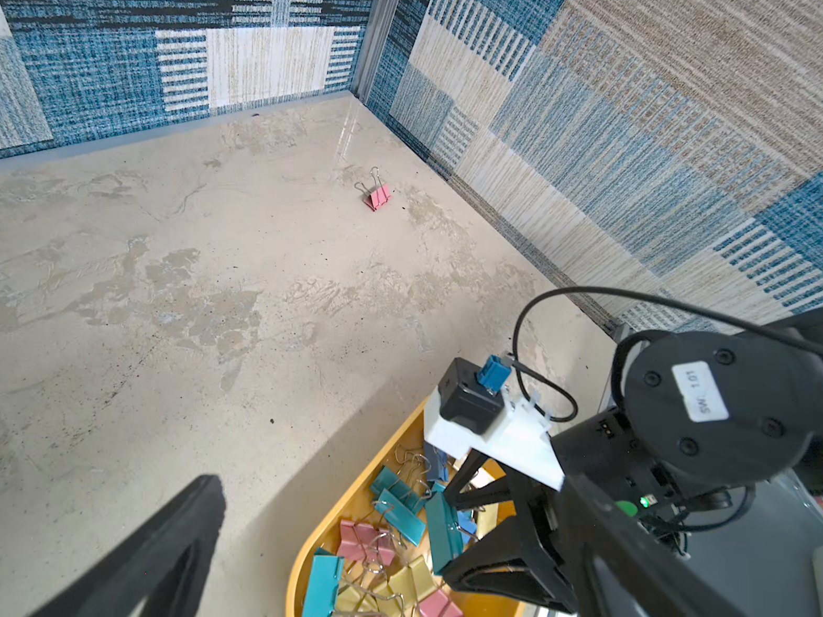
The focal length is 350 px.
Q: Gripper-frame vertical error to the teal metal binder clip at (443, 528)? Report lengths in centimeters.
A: It's 19.3 cm down.
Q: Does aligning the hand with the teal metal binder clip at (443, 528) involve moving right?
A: Yes.
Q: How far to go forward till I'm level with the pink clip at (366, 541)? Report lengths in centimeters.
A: Around 12.5 cm to go.
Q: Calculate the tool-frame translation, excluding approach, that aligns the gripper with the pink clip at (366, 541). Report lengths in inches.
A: The gripper should go 1.0 in left and 9.5 in down.
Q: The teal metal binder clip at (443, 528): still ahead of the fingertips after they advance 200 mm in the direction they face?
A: No.
